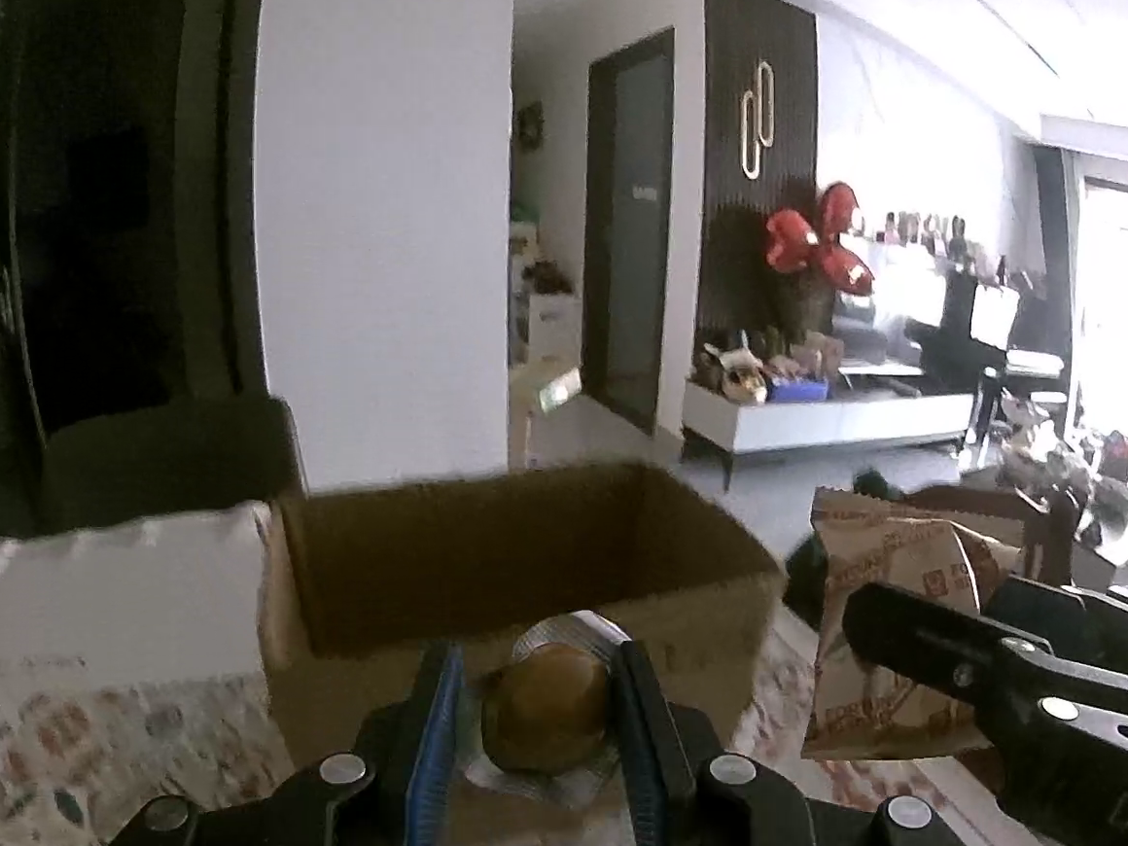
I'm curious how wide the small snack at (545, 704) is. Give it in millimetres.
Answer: 25 mm
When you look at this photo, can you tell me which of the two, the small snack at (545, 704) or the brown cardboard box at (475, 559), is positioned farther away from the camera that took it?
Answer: the brown cardboard box
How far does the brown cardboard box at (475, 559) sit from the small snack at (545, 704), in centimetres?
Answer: 25.8 cm
